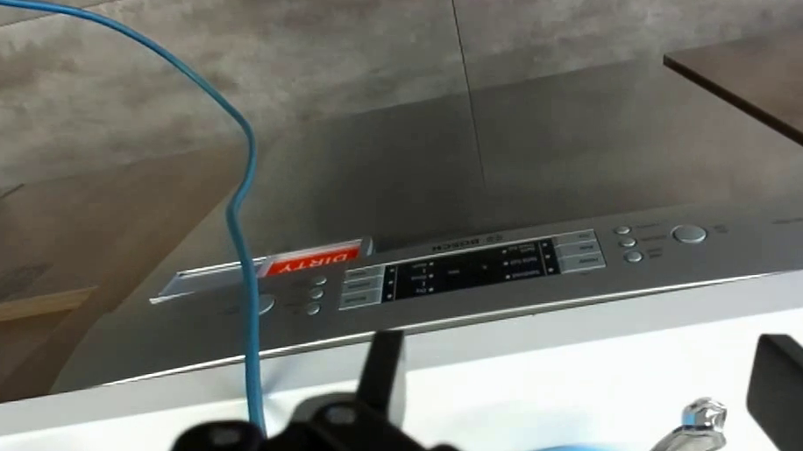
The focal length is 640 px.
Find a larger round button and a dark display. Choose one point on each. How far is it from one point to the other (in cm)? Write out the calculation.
Larger round button: at (688, 234), depth ≈ 42.6 cm
Dark display: at (525, 260), depth ≈ 43.7 cm
Difference across the image ≈ 10.8 cm
Depth difference = 43.7 − 42.6 = 1.1 cm
Straight-line distance = √(difference across the image² + depth difference²) = √(10.8² + 1.1²) = 10.9 cm
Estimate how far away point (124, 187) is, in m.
1.008
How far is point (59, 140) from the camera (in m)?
1.216
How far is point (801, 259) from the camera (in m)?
0.382
